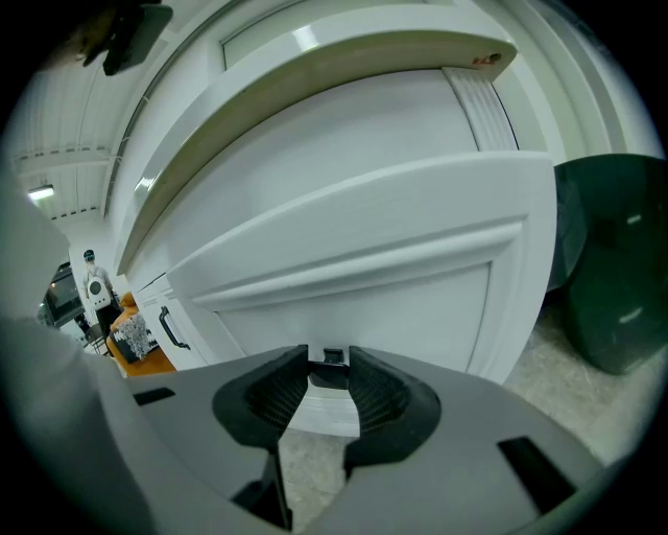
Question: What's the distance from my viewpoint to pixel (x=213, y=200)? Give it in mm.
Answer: About 142 mm.

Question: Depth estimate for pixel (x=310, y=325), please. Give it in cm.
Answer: About 11.6 cm.

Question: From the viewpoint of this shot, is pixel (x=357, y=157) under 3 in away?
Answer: No.

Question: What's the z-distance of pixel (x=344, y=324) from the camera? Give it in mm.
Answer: About 111 mm.

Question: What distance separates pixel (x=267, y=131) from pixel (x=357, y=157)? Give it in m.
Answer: About 0.084 m.

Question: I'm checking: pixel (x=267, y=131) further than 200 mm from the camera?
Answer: No.

